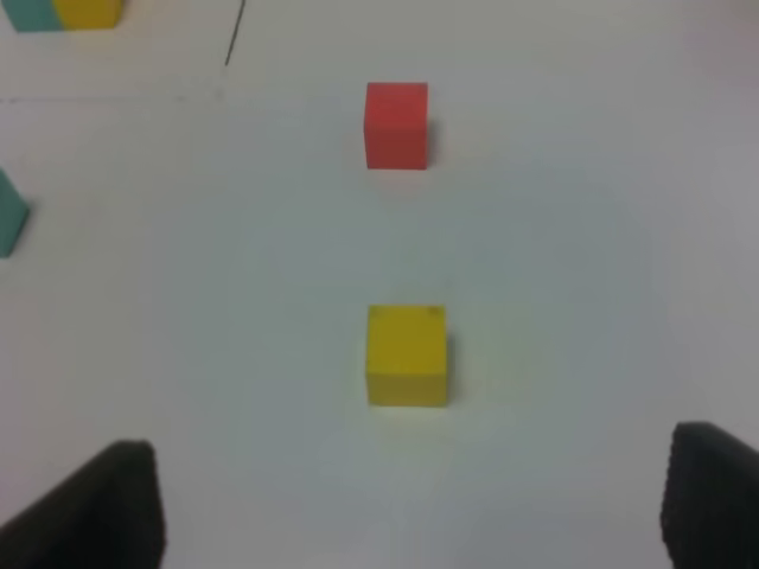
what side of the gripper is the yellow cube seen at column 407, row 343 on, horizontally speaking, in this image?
right
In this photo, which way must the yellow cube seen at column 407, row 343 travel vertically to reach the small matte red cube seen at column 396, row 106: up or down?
up
